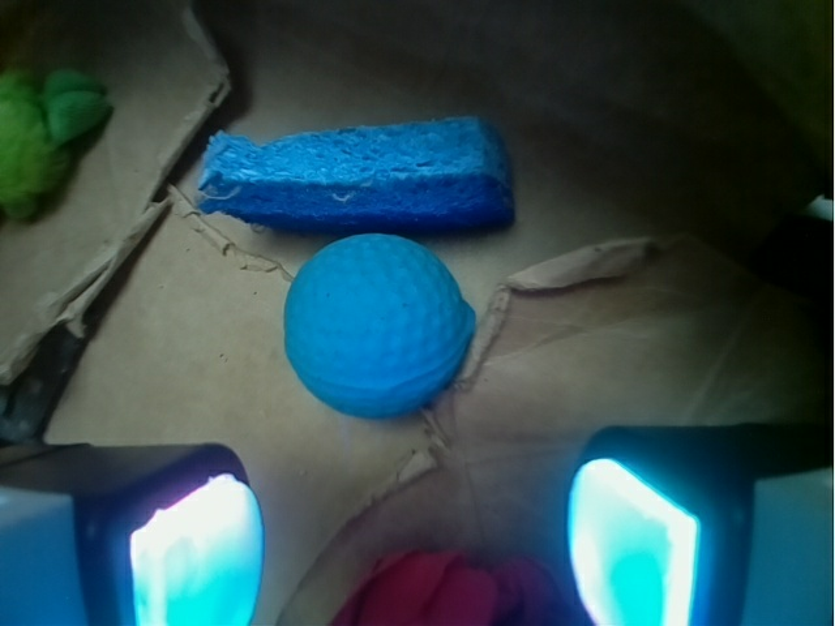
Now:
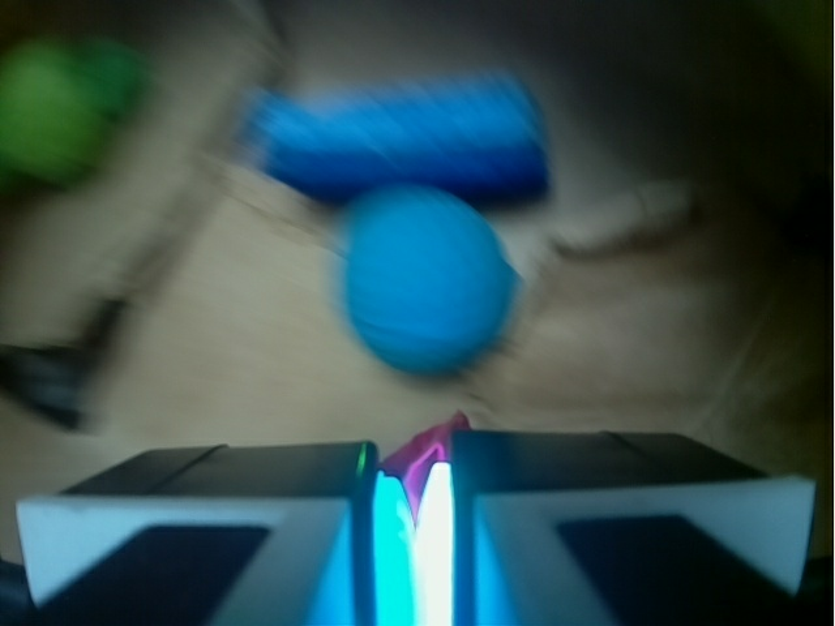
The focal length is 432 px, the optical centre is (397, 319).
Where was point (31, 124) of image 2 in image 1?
out of view
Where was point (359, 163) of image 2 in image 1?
[301, 197]
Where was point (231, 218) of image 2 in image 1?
[176, 244]
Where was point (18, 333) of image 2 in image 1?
out of view
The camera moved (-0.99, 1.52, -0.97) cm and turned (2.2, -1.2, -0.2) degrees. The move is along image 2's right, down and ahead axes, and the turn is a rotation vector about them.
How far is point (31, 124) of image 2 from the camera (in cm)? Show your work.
Same point in image 1: out of view, so can't triangulate
Depth by eye ≈ 12.7 cm
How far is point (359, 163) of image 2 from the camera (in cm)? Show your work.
Same point in image 1: (301, 197)
Lens distortion: small
Corrected for the turn = (301, 197) rotated by (-2.2, 1.2, 0.2) degrees = (312, 215)
Parallax in y = 215 - 163 = 52 px
Pixels from centre = 215 - 319 = -104 px
Depth = (focal length · move down - pixels from centre · move ahead) / parallax = (432 · 1.52 - (-104) · (-0.97)) / 52 = (656.64 - 100.88) / 52 = 555.76 / 52 = 10.7 cm
